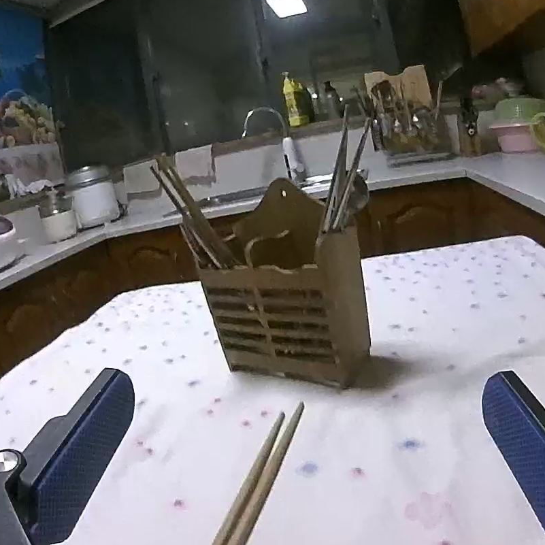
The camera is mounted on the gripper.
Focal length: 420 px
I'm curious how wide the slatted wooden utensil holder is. 155 mm.
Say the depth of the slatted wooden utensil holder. 366 mm.
